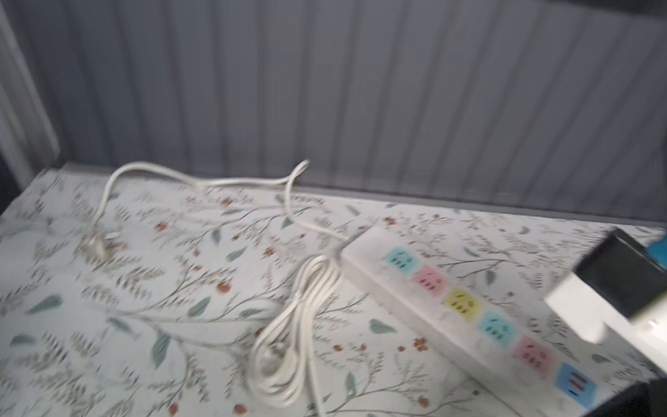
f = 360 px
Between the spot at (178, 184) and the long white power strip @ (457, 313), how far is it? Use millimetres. 413mm
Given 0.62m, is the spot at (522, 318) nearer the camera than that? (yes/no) yes
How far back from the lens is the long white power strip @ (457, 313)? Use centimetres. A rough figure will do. 38cm
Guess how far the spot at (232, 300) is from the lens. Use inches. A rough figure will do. 15in
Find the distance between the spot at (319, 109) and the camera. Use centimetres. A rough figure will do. 53cm
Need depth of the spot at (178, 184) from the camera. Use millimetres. 526mm
